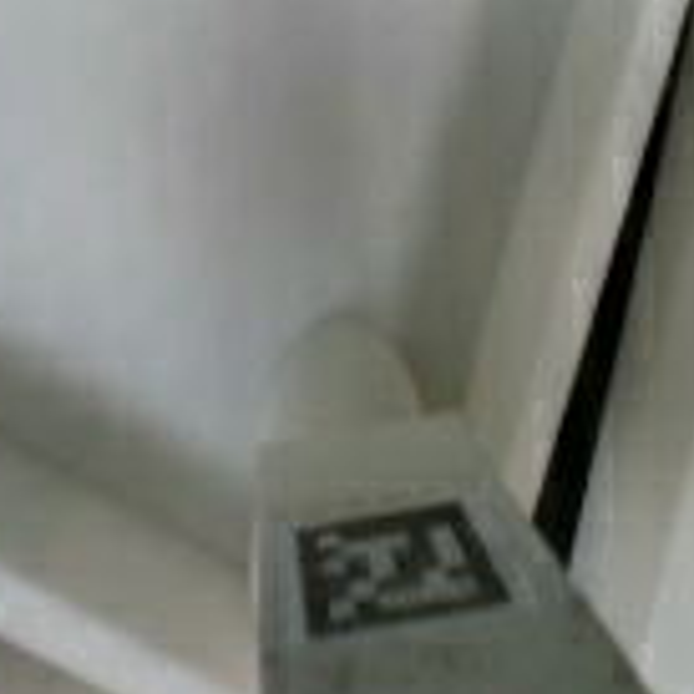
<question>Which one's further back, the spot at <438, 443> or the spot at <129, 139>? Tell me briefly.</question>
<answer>The spot at <129, 139>.</answer>
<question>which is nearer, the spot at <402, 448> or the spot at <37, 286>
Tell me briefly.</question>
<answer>The spot at <402, 448> is closest.</answer>
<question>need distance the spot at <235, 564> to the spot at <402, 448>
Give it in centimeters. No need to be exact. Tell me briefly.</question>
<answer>Close to 6 centimeters.</answer>
